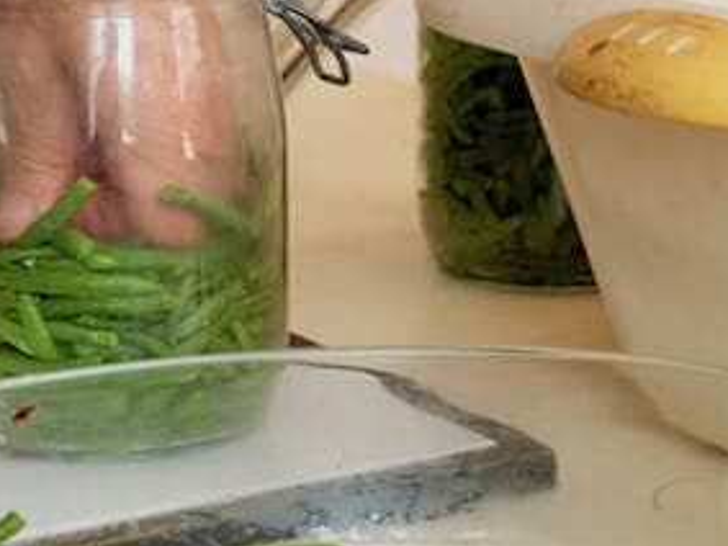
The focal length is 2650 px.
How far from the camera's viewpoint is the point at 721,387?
75 centimetres

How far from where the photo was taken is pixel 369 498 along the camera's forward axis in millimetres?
818

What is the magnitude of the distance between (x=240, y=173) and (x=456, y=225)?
0.81 ft

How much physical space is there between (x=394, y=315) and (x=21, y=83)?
269 millimetres

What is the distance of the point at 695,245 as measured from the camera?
86 cm

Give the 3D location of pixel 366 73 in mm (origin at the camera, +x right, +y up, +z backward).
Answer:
(2, 124, -1651)

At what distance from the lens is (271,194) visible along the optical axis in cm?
95

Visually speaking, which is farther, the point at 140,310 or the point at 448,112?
the point at 448,112

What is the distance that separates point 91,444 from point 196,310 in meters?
0.08

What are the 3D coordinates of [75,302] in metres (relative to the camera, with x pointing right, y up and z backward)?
(-0.10, -0.01, -0.90)

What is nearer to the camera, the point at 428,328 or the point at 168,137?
the point at 168,137

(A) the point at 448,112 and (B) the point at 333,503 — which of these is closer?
(B) the point at 333,503

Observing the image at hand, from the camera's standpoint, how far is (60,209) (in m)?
0.89

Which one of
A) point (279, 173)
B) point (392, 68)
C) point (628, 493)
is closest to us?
point (628, 493)

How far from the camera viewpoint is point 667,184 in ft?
2.81

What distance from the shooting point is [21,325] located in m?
0.90

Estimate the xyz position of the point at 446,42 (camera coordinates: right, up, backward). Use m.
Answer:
(0.04, 0.10, -1.15)

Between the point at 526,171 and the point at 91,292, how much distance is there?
296 millimetres

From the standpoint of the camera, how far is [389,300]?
45.3 inches

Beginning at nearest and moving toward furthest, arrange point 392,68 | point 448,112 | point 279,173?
1. point 279,173
2. point 448,112
3. point 392,68

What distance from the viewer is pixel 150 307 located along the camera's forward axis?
900mm

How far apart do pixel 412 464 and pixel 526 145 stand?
0.34 metres

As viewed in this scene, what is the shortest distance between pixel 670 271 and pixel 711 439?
0.14 meters
